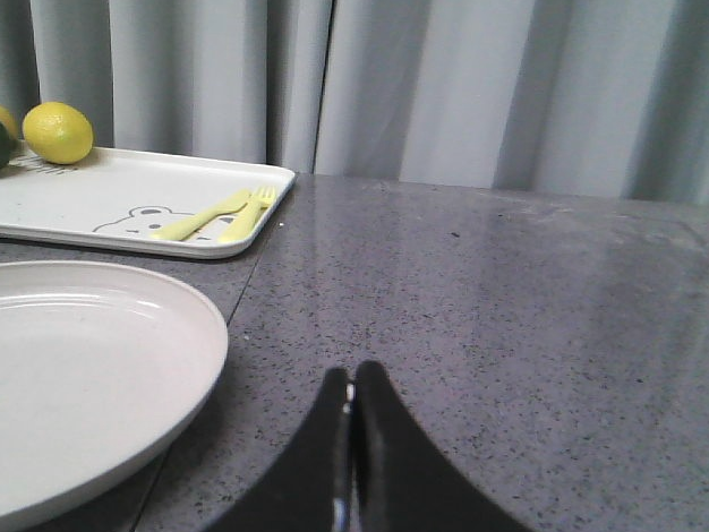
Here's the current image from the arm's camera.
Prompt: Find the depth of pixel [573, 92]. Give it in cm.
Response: Close to 68.4 centimeters.

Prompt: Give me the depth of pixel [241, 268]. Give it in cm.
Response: Somewhere near 41.2 centimeters.

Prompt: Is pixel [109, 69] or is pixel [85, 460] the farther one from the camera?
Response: Pixel [109, 69] is the more distant one.

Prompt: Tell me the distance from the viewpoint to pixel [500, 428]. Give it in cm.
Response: That's 26.9 centimeters.

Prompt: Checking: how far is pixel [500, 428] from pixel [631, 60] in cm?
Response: My estimate is 55.7 centimeters.

